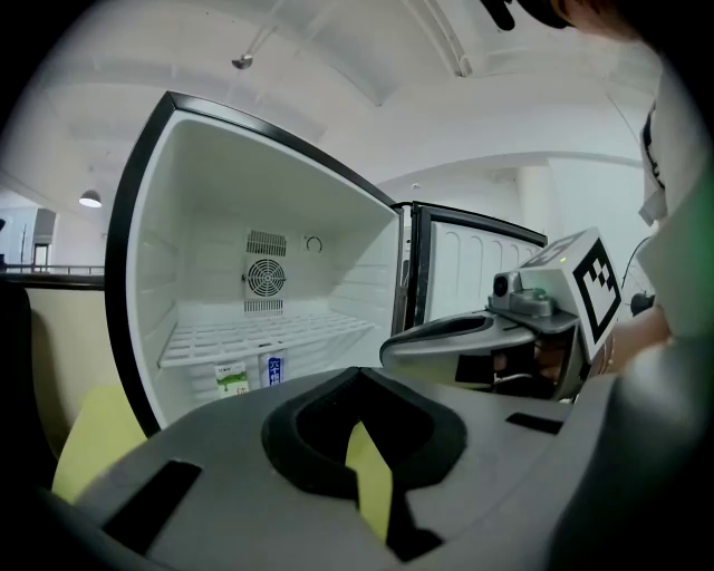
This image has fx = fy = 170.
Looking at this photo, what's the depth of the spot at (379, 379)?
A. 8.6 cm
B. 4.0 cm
A. 8.6 cm
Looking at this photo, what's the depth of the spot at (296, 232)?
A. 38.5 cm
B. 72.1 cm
A. 38.5 cm
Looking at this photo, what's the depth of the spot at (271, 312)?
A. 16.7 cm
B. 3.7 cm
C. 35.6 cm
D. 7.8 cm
C. 35.6 cm
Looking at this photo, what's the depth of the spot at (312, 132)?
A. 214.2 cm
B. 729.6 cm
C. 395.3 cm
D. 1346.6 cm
A. 214.2 cm
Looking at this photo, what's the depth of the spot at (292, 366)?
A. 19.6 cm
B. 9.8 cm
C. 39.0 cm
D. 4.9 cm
C. 39.0 cm
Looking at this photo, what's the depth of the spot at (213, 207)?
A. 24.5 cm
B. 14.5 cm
A. 24.5 cm
